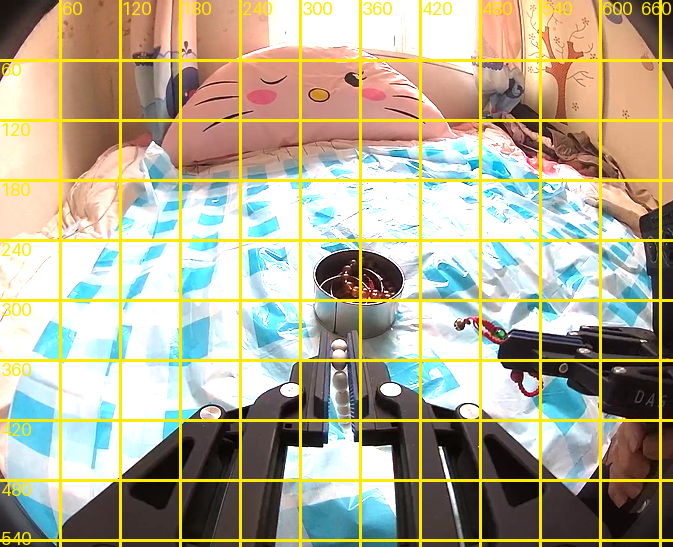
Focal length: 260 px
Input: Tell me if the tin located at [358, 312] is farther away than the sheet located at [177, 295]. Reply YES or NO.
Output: NO
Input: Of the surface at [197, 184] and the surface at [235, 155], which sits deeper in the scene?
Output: The surface at [235, 155] is the more distant one.
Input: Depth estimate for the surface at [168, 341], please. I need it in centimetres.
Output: 24.8 centimetres from the camera.
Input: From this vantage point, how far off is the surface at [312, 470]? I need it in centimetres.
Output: Somewhere near 13.8 centimetres.
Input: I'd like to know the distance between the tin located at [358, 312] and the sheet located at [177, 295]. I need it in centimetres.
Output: It comes to 23.9 centimetres.
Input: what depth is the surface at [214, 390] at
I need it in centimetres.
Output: Somewhere near 20.1 centimetres.
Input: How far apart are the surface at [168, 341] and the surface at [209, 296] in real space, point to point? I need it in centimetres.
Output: ~7.8 centimetres
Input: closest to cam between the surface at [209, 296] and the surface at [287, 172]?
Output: The surface at [209, 296] is closest.
